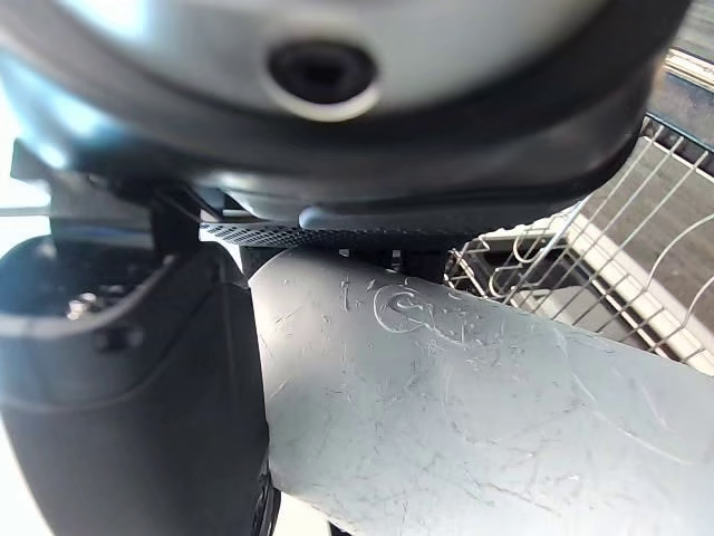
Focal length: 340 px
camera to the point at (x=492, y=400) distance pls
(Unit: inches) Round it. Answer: 3in
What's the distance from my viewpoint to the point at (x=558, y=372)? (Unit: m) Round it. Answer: 0.08m
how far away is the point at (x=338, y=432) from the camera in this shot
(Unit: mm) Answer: 80mm
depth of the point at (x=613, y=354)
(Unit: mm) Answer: 80mm
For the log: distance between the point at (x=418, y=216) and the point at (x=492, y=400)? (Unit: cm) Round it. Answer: 5cm
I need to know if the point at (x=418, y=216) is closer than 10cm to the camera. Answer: yes
